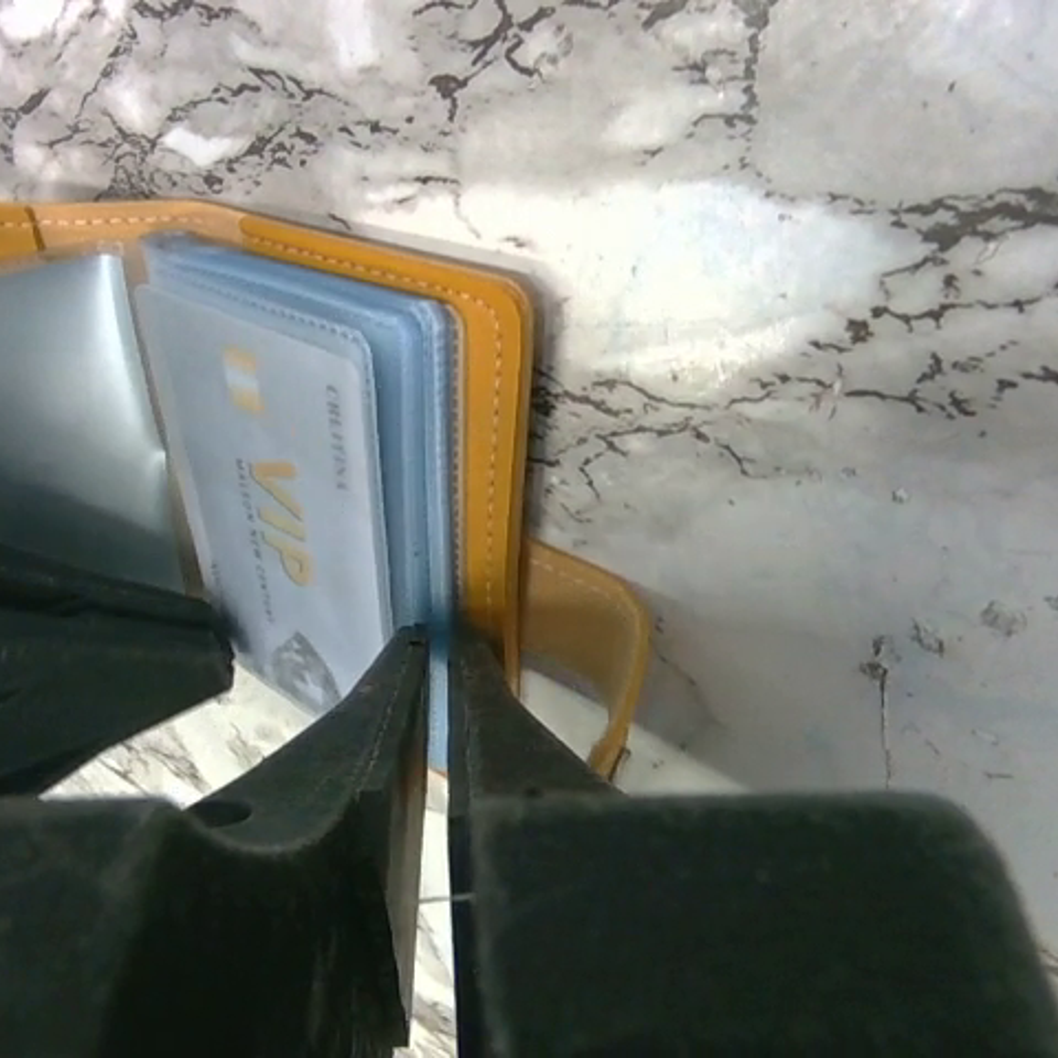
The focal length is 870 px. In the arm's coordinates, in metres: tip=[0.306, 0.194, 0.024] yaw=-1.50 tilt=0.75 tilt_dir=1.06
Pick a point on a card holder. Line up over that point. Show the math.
Card holder: at (527, 594)
Where the gripper would land: (441, 647)
Error right in the picture ≈ 0.013 m
Error up in the picture ≈ 0.011 m
Picture right, in the arm's axes = (cos(yaw), sin(yaw)) = (cos(-1.50), sin(-1.50)) = (0.071, -0.997)
Picture up, in the arm's axes = (-sin(yaw), cos(yaw)) = (0.997, 0.071)
Move = error right × picture right + error up × picture up = 0.013 × (0.071, -0.997) + 0.011 × (0.997, 0.071) = (0.012, -0.012) m
Goal = tip + move = (0.306, 0.194) + (0.012, -0.012) = (0.318, 0.182) m
Length of the move = √(0.012² + (-0.012)²) = 0.017 m
Lined up already (within 0.02 m)? 0.017 < 0.02, so yes
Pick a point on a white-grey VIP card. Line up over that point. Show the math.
White-grey VIP card: at (270, 413)
Where the gripper would land: (441, 647)
Error right in the picture ≈ -0.026 m
Error up in the picture ≈ 0.040 m
Picture right, in the arm's axes = (cos(yaw), sin(yaw)) = (cos(-1.50), sin(-1.50)) = (0.071, -0.997)
Picture up, in the arm's axes = (-sin(yaw), cos(yaw)) = (0.997, 0.071)
Move = error right × picture right + error up × picture up = -0.026 × (0.071, -0.997) + 0.040 × (0.997, 0.071) = (0.038, 0.029) m
Goal = tip + move = (0.306, 0.194) + (0.038, 0.029) = (0.344, 0.223) m
Length of the move = √(0.038² + 0.029²) = 0.048 m
Lined up already (within 0.02 m)? 0.048 ≥ 0.02, so no
